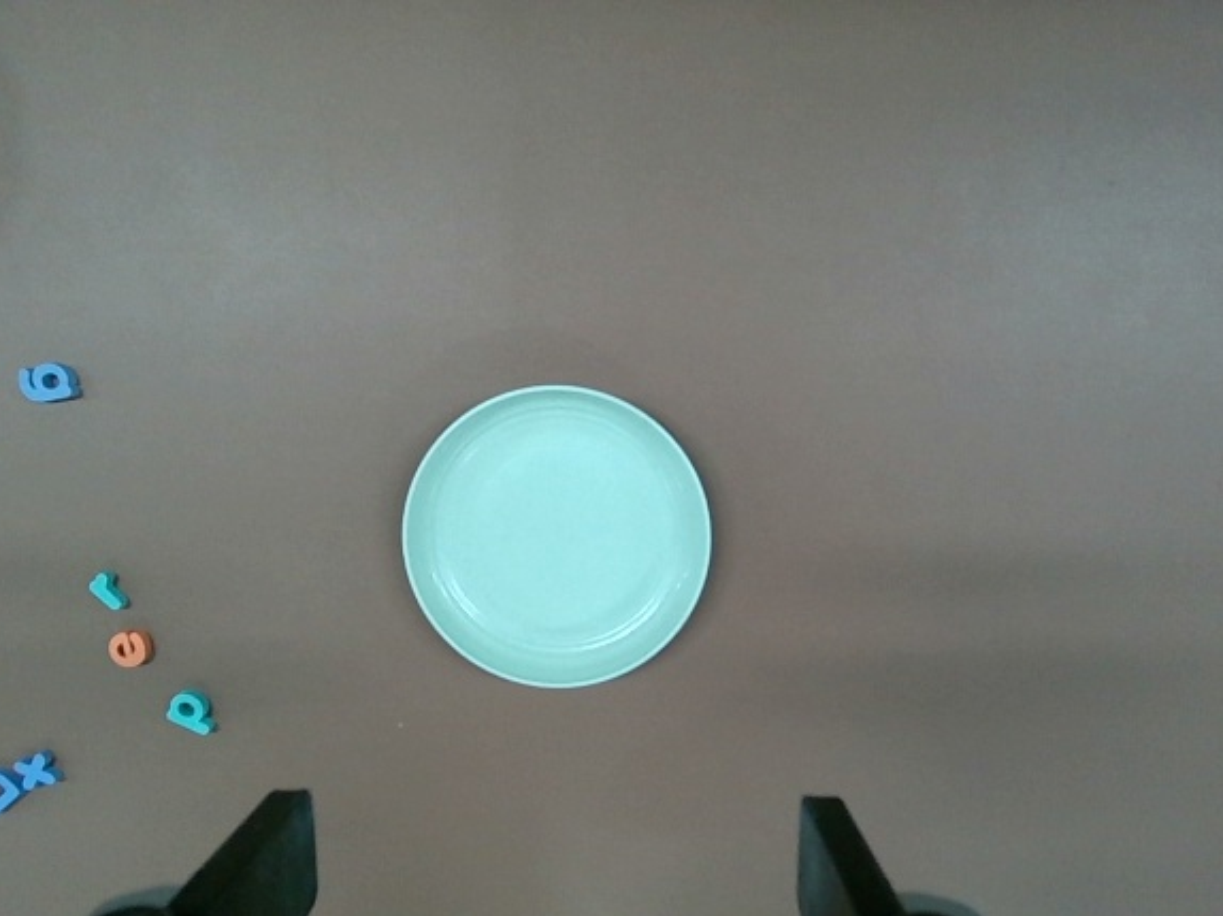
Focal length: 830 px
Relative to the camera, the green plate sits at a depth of 0.551 metres.
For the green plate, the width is 0.201 metres.
